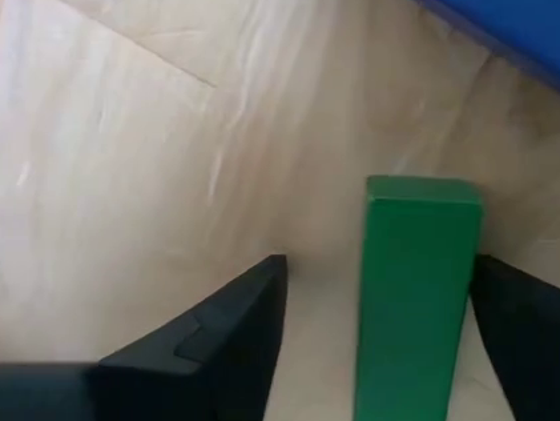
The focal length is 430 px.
Input: Which is nearer to the camera, would you say: the spot at pixel <544, 348> or the spot at pixel <451, 323>?
Output: spot at pixel <544, 348>
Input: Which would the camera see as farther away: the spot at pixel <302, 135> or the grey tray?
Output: no grey tray visible
Input: Locate a green block and estimate the distance from the camera (inches).
Output: <417, 281>, 3.5 in
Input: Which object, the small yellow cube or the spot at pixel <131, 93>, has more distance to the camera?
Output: small yellow cube not found
Input: Give the pixel coordinates of the blue block.
Output: <546, 21>
